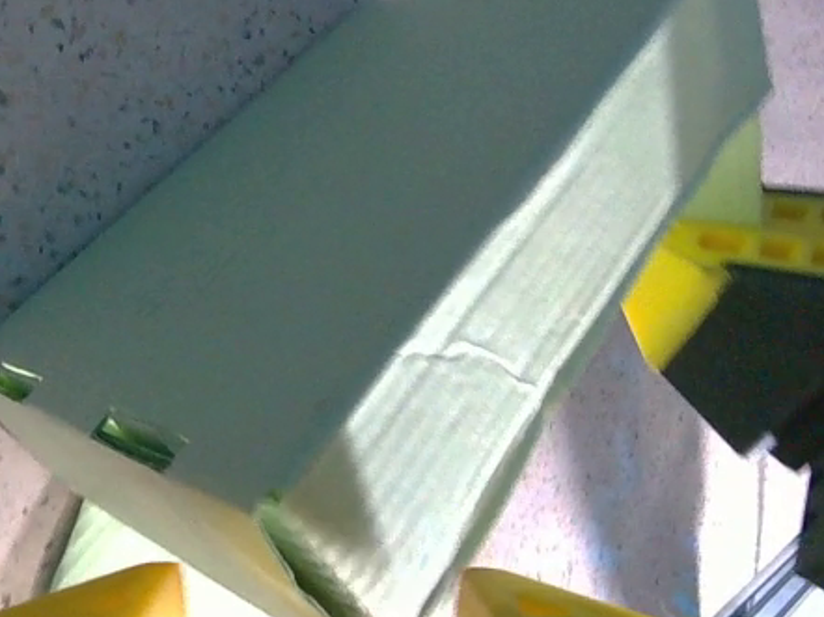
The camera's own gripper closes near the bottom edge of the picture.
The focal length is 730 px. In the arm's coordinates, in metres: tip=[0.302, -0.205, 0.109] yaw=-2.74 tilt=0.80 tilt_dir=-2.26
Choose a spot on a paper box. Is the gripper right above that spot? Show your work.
Paper box: at (299, 368)
Going straight down, the gripper lands at: (315, 602)
Error right in the picture ≈ 0.004 m
Error up in the picture ≈ 0.029 m
Picture right, in the arm's axes = (cos(yaw), sin(yaw)) = (cos(-2.74), sin(-2.74)) = (-0.920, -0.391)
Picture up, in the arm's axes = (-sin(yaw), cos(yaw)) = (0.391, -0.920)
Move = error right · picture right + error up · picture up = 0.004 · (-0.920, -0.391) + 0.029 · (0.391, -0.920) = (0.008, -0.028) m
Target = tip + move = (0.302, -0.205) + (0.008, -0.028) = (0.310, -0.233) m
Length of the move = √(0.008² + (-0.028)²) = 0.029 m
Lined up (within 0.02 m)? 0.029 ≥ 0.02, so no
